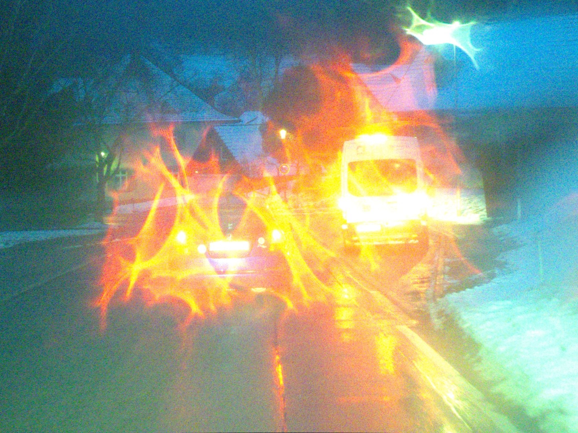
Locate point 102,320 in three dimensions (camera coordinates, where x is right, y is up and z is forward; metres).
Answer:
(-2.41, -1.33, 15.96)

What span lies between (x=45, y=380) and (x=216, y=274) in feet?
18.6

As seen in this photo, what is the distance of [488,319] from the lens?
40.9 ft

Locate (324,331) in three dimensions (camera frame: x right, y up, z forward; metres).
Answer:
(0.39, -1.26, 13.69)

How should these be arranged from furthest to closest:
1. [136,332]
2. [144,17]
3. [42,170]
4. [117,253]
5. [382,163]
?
[42,170], [144,17], [382,163], [117,253], [136,332]

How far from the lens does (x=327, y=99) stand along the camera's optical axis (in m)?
71.1

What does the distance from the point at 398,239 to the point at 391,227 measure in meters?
0.35

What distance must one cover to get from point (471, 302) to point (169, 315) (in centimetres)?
394

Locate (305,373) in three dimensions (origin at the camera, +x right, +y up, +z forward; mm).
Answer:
(137, -1315, 10411)

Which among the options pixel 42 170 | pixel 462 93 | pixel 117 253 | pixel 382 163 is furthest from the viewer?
pixel 462 93

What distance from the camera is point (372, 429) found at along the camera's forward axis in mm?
7961

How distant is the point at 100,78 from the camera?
43730 mm

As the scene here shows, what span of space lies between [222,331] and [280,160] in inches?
2287

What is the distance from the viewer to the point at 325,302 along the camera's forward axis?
1766cm

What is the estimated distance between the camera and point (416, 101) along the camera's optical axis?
240ft

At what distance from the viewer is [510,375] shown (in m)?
9.69

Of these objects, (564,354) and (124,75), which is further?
(124,75)

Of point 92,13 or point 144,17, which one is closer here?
point 92,13

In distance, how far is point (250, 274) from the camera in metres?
16.3

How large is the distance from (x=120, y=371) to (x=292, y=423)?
300cm

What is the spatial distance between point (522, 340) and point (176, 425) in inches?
145

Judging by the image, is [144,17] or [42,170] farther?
[42,170]

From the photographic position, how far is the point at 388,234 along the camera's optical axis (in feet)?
92.3
